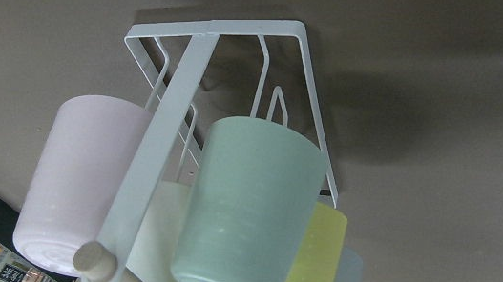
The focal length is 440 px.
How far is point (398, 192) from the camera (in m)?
0.424
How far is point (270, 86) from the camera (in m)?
0.337
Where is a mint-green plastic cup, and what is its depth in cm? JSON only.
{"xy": [257, 185], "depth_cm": 22.7}
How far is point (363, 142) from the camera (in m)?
0.371
